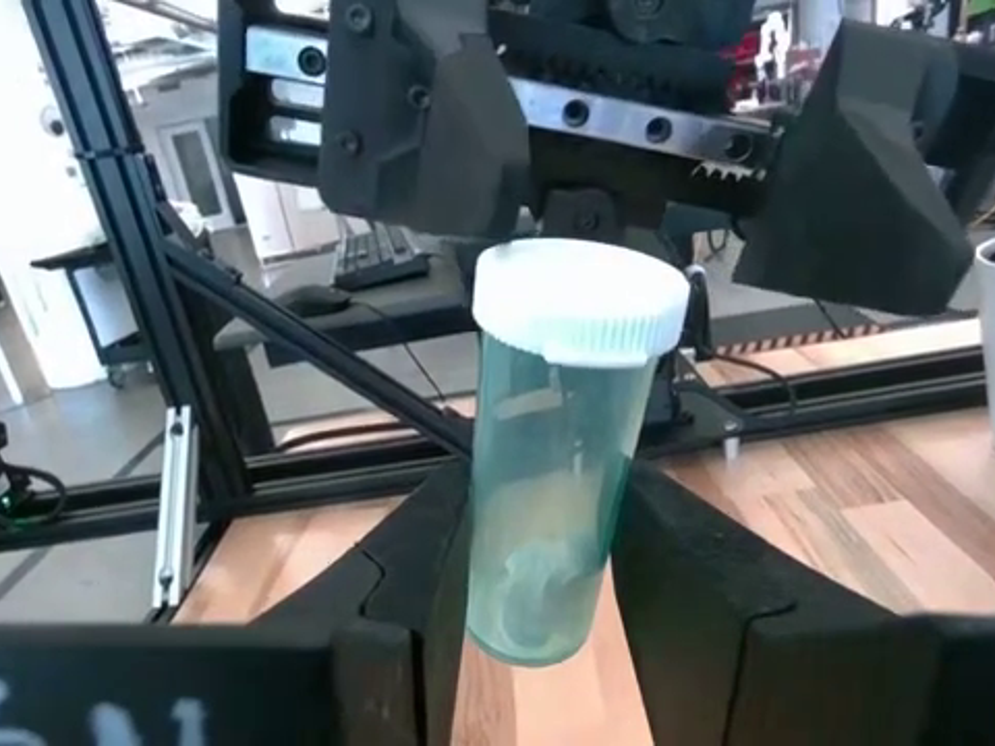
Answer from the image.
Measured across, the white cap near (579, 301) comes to 26 millimeters.
